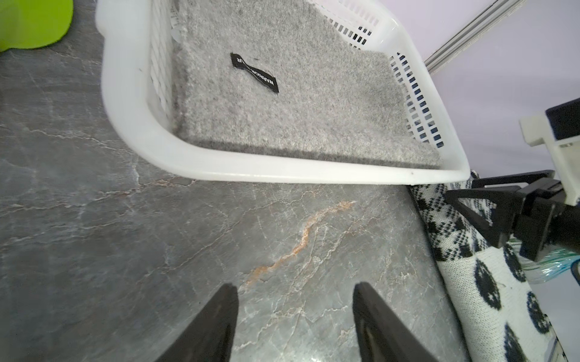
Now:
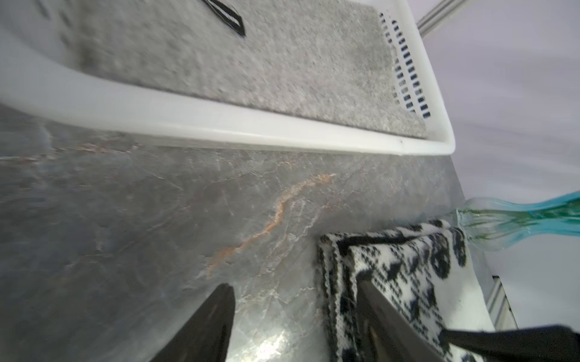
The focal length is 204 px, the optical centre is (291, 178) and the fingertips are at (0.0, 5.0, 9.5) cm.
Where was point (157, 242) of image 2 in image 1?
[207, 259]
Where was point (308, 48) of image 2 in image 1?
[328, 94]
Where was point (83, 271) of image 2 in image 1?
[155, 280]
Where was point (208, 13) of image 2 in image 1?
[252, 81]
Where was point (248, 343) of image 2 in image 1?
[279, 356]
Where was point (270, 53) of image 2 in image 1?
[297, 102]
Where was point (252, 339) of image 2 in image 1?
[283, 353]
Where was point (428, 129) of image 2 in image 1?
[442, 158]
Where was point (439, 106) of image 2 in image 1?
[451, 135]
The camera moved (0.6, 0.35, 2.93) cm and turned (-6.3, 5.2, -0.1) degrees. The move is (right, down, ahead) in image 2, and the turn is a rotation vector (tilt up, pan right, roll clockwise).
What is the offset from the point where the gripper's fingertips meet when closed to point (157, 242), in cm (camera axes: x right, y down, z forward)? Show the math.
In image 1: (207, 259)
Lens distortion: small
Corrected for the turn = (207, 259) rotated by (6.3, -5.2, 0.1) degrees = (188, 237)
Disparity in x = 188 - 157 = 31 px
Pixels from centre = 188 - 291 = -103 px
Depth = (focal length * move right - pixels from centre * move ahead) / disparity = (204 * 0.6 - (-103) * 2.93) / 31 = (122.4 - (-301.79)) / 31 = 424.19 / 31 = 13.7 cm
Right of the camera ~ -9.0 cm
Down from the camera ~ 4.0 cm
From the fingertips = (right, down, depth) - fingertips = (-9.0, 4.0, 13.7) - (0.0, 5.0, 9.5) = (-9.0, -1.0, 4.2) cm
Would the fingertips close on that exact spot? no
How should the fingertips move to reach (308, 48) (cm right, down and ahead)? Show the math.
In image 1: (328, 94)
Lens distortion: small
Corrected for the turn = (328, 94) rotated by (6.3, -5.2, 0.1) degrees = (311, 68)
Disparity in y = 68 - 48 = 20 px
Pixels from centre = 68 - 178 = -110 px
Depth = (focal length * move down - pixels from centre * move ahead) / disparity = (204 * 0.35 - (-110) * 2.93) / 20 = (71.4 - (-322.3)) / 20 = 393.7 / 20 = 19.7 cm
Right of the camera ~ 1.7 cm
Down from the camera ~ -11.9 cm
From the fingertips = (right, down, depth) - fingertips = (1.7, -11.9, 19.7) - (0.0, 5.0, 9.5) = (1.7, -16.9, 10.2) cm
Would the fingertips close on that exact spot? no
